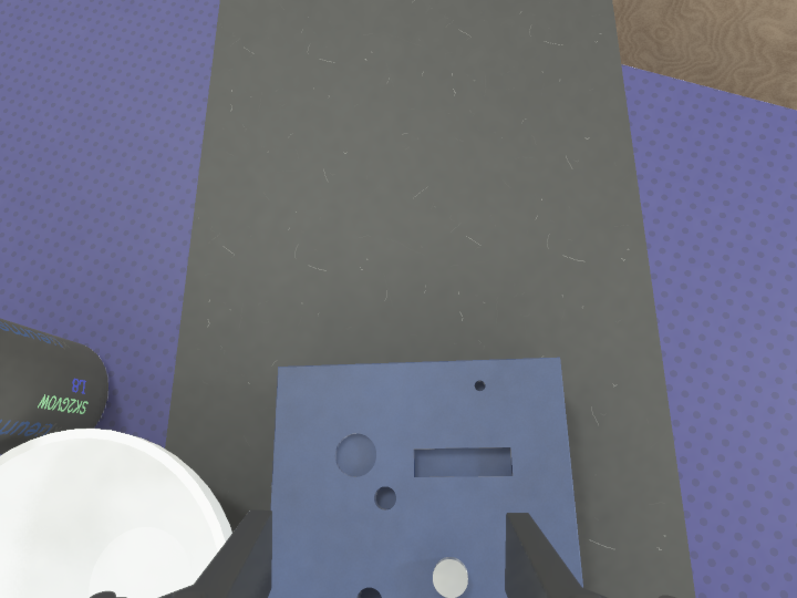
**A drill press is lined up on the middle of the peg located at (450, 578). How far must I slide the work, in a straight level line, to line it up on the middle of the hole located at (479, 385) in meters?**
roughly 0.081 metres

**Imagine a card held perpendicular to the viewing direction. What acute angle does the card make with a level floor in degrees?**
roughly 18°

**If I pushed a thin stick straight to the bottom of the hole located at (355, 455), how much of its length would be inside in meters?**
roughly 0.003 metres

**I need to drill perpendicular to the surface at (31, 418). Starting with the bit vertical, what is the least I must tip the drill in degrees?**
roughly 90°

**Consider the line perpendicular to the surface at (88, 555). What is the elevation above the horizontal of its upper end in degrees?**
roughly 54°

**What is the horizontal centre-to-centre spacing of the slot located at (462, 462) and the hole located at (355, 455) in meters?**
roughly 0.049 metres

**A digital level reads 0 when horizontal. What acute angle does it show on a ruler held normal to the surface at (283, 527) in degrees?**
roughly 90°

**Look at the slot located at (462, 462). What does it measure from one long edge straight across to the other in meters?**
roughly 0.012 metres

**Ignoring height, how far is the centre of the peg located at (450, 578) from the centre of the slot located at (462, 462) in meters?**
roughly 0.046 metres

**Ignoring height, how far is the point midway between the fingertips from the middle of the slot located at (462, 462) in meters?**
roughly 0.030 metres

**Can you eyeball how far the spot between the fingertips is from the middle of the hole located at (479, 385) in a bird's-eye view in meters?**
roughly 0.064 metres

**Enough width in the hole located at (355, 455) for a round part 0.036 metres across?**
no

